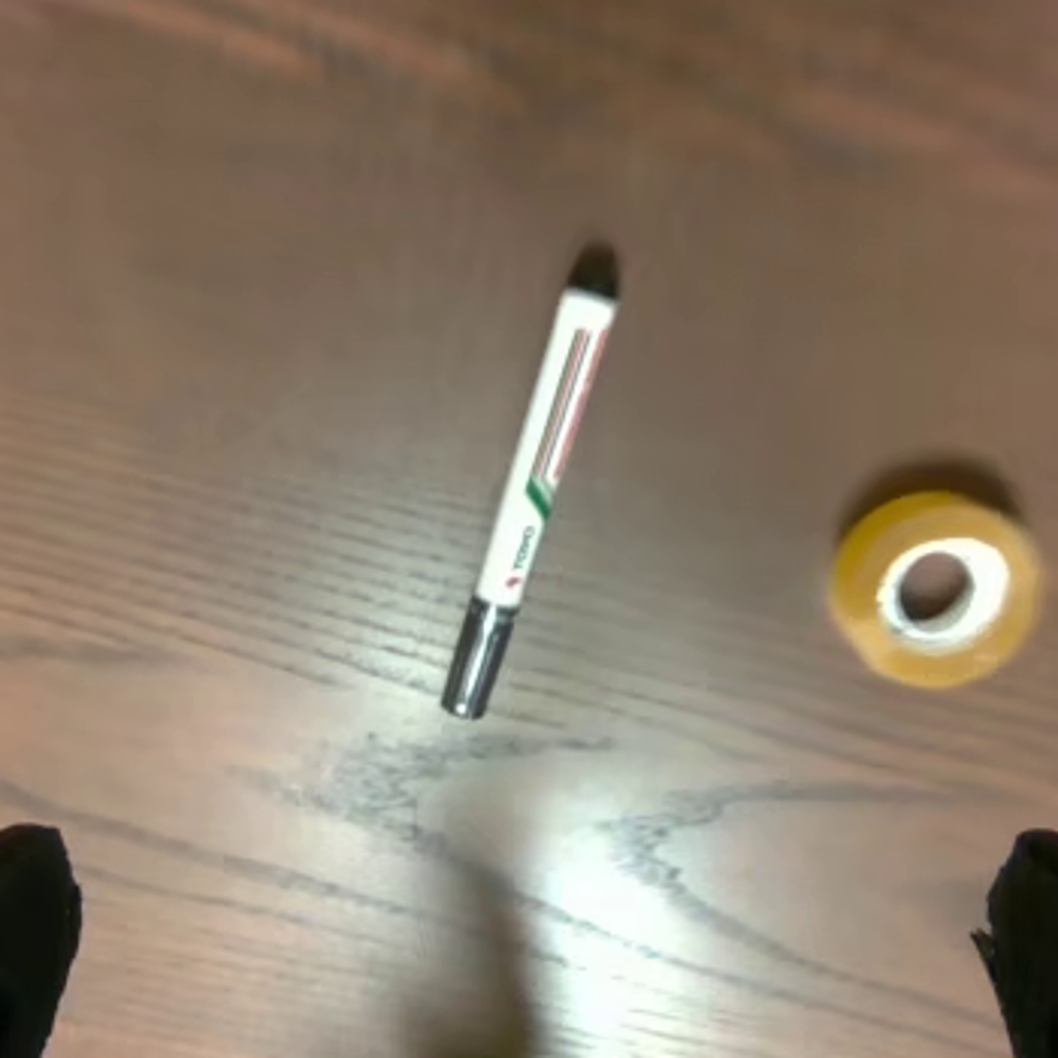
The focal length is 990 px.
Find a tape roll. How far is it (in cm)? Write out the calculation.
Location: (941, 651)
Endpoints: (832, 590), (1041, 590)
Size in the image = 1041 - 832 = 209 px
True size ≈ 5.8 cm
Depth = focal length × true size / size in the image = 990 × 5.8 / 209 = 27.5 cm
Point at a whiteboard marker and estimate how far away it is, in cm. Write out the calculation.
Location: (584, 318)
Endpoints: (462, 714), (605, 248)
Size in the image = √((605 - 462)² + (714 - 248)²) = 487 px
True size ≈ 14.5 cm
Depth = focal length × true size / size in the image = 990 × 14.5 / 487 = 29.5 cm
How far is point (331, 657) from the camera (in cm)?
31.1
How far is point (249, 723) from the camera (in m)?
0.32
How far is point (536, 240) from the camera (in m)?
0.28
